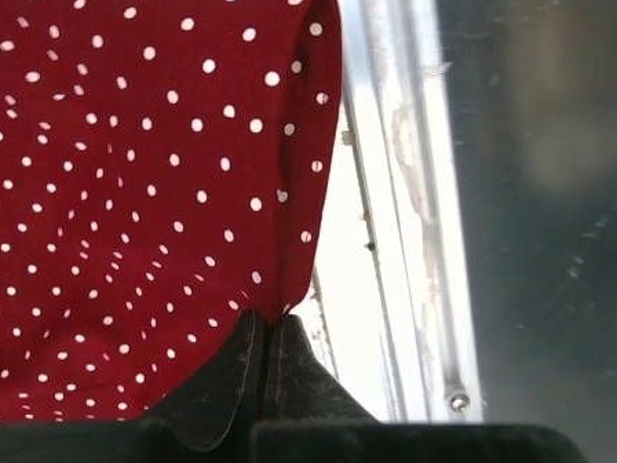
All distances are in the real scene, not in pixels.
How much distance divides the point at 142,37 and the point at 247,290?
8.2 cm

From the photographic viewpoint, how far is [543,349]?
28.0 centimetres

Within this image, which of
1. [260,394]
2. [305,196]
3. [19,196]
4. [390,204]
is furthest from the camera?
[390,204]

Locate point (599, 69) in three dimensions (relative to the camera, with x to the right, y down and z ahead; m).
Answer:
(0.128, -0.071, 0.243)

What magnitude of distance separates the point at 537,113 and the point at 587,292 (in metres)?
0.098

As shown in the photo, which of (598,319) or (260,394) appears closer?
(260,394)

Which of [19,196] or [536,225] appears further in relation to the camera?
[536,225]

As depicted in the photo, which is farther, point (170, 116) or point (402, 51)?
point (402, 51)

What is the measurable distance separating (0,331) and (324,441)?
0.220 m

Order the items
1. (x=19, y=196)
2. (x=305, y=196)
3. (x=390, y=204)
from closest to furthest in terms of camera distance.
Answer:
(x=305, y=196)
(x=19, y=196)
(x=390, y=204)

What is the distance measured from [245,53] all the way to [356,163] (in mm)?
93

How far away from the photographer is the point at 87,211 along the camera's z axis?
196 millimetres

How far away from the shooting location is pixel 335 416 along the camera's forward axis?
76mm

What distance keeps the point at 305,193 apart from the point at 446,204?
0.107m

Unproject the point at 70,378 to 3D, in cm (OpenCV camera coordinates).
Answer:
(-9.6, 5.9, 21.2)

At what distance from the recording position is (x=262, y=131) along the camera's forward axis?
0.503ft

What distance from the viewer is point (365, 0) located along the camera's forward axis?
215 millimetres

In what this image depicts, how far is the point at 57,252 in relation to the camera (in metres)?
0.203

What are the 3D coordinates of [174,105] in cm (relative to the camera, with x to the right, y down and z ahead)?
(-4.0, -3.8, 16.2)

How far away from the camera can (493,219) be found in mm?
253

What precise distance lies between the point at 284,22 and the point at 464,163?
12.4 centimetres

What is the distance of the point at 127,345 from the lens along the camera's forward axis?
20.5 centimetres

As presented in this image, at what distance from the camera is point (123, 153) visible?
179 mm
